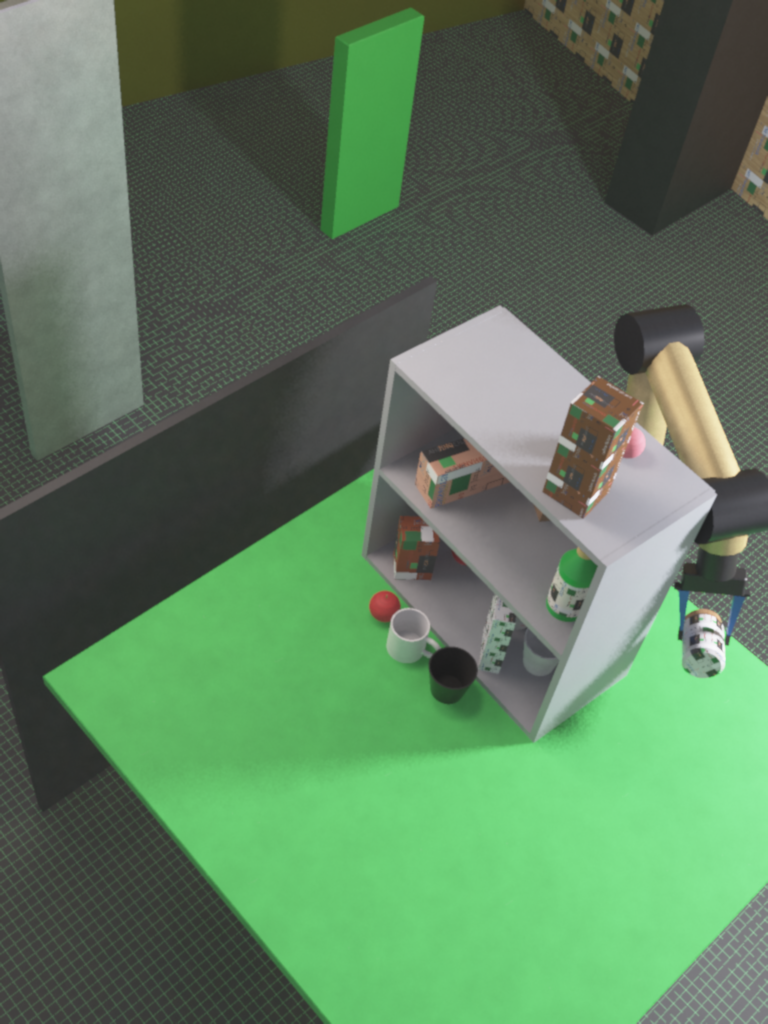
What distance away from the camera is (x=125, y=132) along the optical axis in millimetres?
4522

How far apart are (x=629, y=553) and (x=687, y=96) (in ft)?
8.996

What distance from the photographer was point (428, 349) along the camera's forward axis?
2.021 m

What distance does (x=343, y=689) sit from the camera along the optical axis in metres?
2.225

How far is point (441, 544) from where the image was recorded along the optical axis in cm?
243.8

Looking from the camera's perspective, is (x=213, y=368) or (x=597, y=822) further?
(x=213, y=368)

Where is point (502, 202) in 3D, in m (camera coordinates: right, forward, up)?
(0.436, 4.492, 1.140)

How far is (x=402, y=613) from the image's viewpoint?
89.08 inches

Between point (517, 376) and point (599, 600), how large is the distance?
0.399m

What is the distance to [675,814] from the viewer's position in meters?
2.137

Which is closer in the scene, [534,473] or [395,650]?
[534,473]

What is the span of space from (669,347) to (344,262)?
2.301m

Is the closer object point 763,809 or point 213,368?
point 763,809

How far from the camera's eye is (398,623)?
228.5 centimetres

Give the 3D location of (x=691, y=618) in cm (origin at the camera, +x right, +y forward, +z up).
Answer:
(54.6, 216.7, -18.9)

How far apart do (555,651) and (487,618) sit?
298mm

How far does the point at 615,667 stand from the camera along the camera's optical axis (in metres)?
2.209

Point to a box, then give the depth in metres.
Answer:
[455, 473], 2.100 metres
